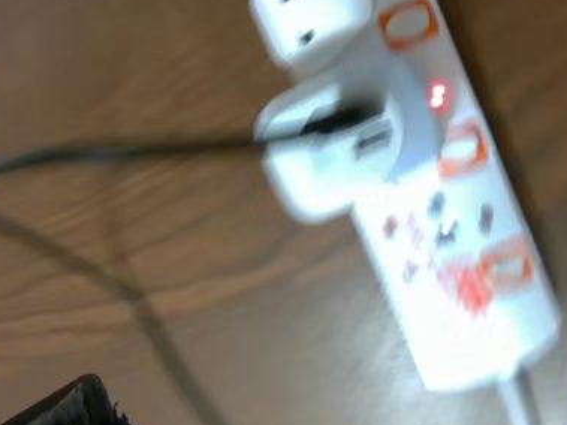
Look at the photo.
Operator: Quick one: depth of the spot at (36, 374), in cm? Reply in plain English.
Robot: The z-distance from the camera to the spot at (36, 374) is 37.7 cm.
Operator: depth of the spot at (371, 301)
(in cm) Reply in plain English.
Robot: From the look of it, the spot at (371, 301) is 25.7 cm from the camera.
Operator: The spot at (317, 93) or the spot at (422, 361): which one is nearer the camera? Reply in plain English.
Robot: Of the spot at (317, 93) and the spot at (422, 361), the lower depth value goes to the spot at (317, 93).
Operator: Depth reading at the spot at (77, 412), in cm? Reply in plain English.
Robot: From the viewpoint of this photo, the spot at (77, 412) is 8.9 cm away.
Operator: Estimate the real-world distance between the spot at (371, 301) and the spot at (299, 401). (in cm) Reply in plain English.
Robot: The direct distance between the spot at (371, 301) and the spot at (299, 401) works out to 8.4 cm.
